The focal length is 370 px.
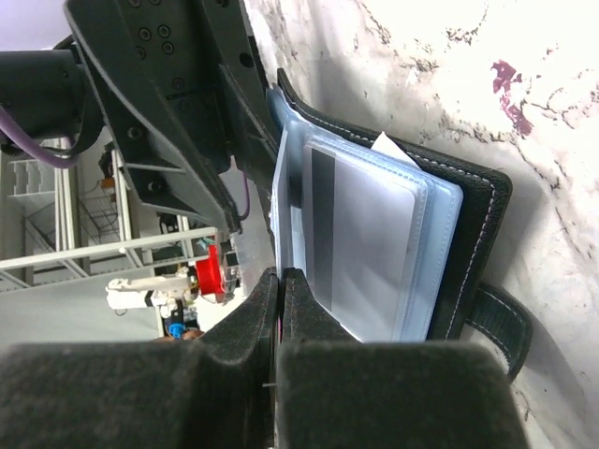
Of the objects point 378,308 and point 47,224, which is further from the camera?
point 47,224

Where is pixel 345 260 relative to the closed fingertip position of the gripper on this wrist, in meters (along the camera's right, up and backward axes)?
(0.024, 0.005, -0.009)

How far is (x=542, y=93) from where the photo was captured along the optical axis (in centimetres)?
9.9

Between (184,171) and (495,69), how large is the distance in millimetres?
127

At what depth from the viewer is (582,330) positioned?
100 mm

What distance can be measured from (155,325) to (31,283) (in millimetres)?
821

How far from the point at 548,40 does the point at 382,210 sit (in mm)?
67

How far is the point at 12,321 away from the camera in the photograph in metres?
2.374

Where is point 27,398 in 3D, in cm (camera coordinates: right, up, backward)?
(-2.3, -1.4, -3.0)

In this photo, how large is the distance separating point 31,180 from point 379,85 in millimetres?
2604

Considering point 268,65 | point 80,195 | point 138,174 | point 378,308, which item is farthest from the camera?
point 80,195

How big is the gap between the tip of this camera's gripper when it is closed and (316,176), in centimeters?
4.3

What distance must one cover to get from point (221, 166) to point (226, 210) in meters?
0.082

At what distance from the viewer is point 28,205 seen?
217.1 centimetres

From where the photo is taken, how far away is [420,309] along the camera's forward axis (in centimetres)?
13.4

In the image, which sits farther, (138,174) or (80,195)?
(80,195)

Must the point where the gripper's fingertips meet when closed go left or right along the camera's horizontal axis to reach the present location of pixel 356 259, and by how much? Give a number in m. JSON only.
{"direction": "right", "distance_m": 0.028}

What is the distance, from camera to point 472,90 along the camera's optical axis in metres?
0.122

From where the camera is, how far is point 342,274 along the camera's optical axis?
163 mm

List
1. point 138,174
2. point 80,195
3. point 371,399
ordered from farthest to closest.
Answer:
1. point 80,195
2. point 138,174
3. point 371,399

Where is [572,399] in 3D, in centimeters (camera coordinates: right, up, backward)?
(7.9, -5.1, -10.7)

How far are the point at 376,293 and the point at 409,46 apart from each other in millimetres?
101

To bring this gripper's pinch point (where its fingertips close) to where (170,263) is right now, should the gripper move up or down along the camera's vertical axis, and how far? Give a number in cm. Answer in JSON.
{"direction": "down", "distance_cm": 21.6}

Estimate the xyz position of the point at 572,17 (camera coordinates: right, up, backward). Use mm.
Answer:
(66, 51, -89)

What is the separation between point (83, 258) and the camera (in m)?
2.231

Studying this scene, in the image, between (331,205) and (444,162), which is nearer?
(444,162)

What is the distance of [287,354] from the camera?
0.033 meters
